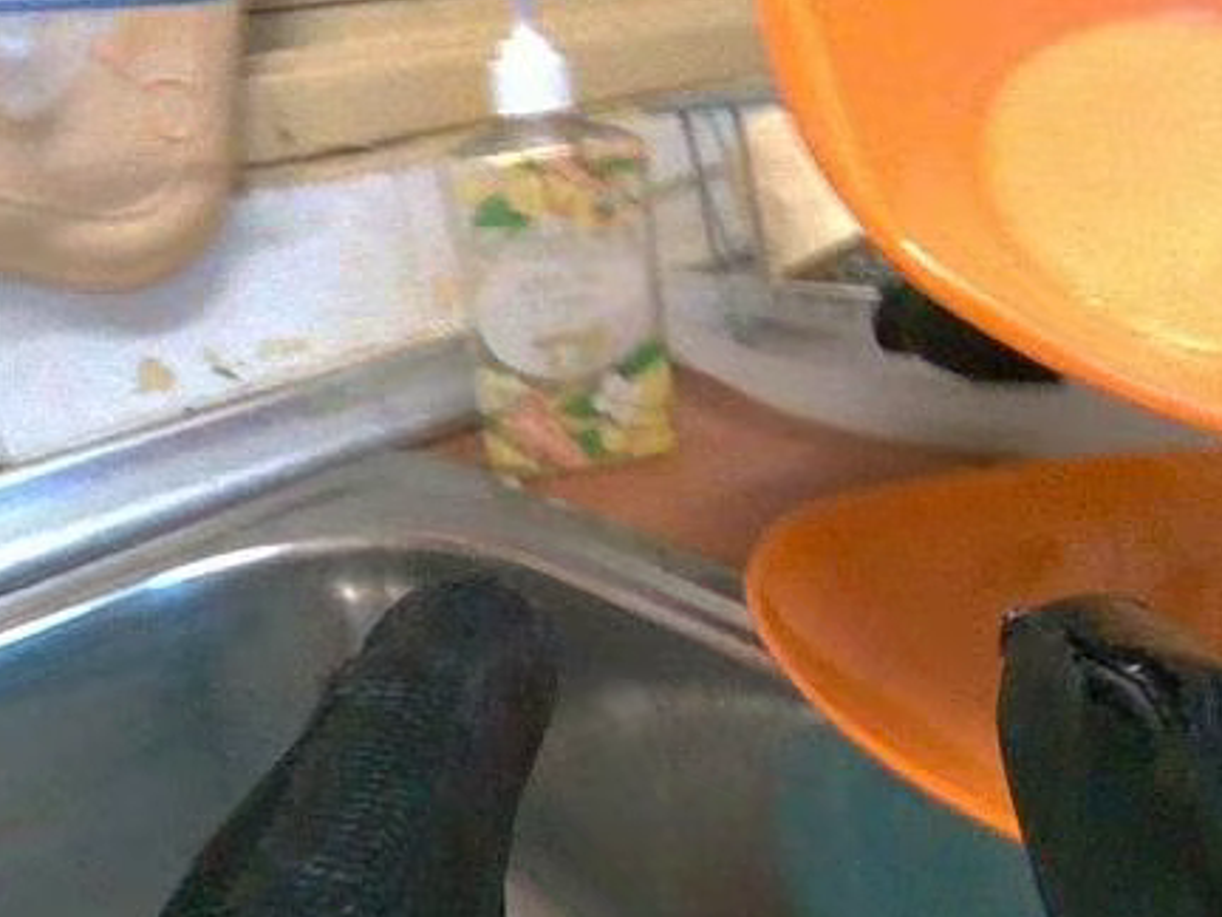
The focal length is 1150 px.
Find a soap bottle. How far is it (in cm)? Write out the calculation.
Position in the image: (553, 188)
Edge pixels: (453, 221), (647, 199)
Apparent size = √((647 - 453)² + (221 - 199)²) = 195 px
Actual size ≈ 7.0 cm
Distance from the camera = focal length · actual size / apparent size = 1150 · 7.0 / 195 = 41.3 cm
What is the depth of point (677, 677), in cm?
33.1
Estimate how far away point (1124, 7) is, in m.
0.248
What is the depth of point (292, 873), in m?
0.062
